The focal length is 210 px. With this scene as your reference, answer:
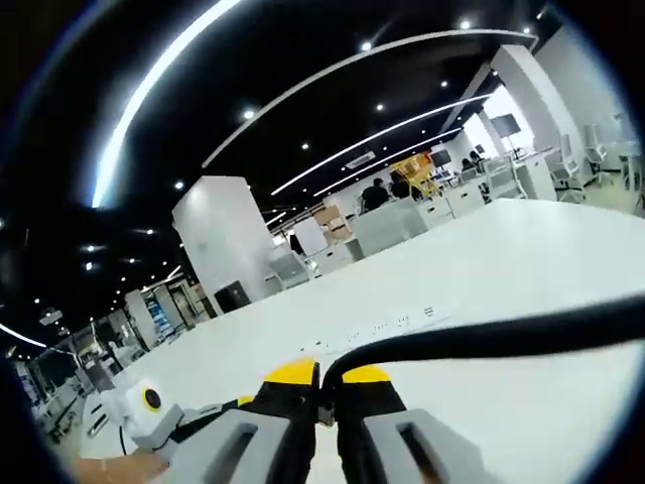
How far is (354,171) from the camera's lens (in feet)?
15.654

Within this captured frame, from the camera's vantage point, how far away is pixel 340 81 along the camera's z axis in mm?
2332

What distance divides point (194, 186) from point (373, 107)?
11.500ft

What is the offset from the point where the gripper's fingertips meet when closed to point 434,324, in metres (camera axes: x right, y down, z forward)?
(0.141, 0.040, 0.130)

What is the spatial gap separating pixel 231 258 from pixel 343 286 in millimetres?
2452

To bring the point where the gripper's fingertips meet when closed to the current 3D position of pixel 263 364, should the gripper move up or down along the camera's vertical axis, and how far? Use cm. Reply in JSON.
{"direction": "down", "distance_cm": 16.2}

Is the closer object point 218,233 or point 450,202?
point 450,202

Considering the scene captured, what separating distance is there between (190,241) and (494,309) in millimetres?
3561

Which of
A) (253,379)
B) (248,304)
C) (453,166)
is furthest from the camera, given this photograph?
(453,166)

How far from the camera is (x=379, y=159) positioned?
484.4cm

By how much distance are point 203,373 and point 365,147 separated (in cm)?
529.4

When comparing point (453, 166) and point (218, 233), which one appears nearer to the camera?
point (218, 233)

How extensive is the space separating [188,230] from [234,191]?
3.198 feet

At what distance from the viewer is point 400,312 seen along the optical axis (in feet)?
1.121

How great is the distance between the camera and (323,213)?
3055 millimetres

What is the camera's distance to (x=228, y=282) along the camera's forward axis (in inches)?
110.85

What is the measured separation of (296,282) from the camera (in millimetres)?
2557

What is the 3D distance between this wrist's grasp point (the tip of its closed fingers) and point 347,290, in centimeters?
48.9

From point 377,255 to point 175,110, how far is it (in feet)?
8.383

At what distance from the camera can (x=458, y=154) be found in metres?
4.787

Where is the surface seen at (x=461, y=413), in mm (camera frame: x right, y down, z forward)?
(113, 131, 113)

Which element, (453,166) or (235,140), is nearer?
(235,140)

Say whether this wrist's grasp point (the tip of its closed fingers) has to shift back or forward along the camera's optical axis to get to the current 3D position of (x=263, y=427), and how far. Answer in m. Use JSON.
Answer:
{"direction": "back", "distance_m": 0.076}

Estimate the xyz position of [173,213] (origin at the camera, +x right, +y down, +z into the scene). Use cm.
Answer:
(-255.1, -72.0, 286.0)

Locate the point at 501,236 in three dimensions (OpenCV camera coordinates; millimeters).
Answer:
(415, -46, 375)

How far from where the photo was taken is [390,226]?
4.306 feet

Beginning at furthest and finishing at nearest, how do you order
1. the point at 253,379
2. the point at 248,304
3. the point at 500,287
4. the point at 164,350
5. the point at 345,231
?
the point at 345,231 > the point at 248,304 > the point at 164,350 > the point at 253,379 > the point at 500,287
